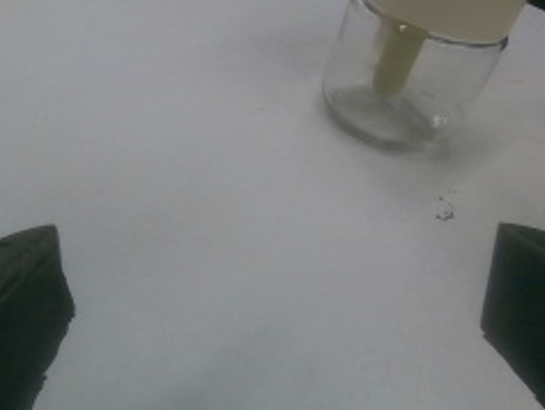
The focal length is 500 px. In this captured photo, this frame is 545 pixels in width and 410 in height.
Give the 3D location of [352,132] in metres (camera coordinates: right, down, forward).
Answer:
(0.045, -0.042, 0.293)

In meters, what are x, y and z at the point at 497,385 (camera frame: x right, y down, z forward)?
(0.081, 0.066, 0.188)

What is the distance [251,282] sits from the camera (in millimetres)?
194

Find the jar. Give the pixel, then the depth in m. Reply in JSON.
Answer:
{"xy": [410, 88], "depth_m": 0.264}

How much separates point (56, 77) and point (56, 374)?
0.178 m

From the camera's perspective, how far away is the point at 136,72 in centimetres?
28.8

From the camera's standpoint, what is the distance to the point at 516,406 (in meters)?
0.183

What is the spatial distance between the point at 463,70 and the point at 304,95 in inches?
3.72

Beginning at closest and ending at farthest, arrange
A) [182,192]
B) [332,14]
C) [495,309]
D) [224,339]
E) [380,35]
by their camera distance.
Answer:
[495,309], [224,339], [182,192], [380,35], [332,14]

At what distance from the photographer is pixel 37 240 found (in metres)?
0.079

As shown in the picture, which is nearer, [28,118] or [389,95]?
[28,118]

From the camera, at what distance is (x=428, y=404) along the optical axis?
6.86 inches

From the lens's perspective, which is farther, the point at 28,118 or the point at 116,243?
the point at 28,118

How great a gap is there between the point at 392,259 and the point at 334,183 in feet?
0.168

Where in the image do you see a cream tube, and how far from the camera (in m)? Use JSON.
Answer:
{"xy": [396, 54], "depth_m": 0.254}

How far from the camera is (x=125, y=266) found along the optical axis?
18.3 centimetres

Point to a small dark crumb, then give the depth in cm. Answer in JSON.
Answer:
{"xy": [449, 215], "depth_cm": 26.0}

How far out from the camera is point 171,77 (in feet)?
0.962

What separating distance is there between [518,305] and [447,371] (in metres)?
0.110

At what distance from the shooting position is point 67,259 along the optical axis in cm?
17.9
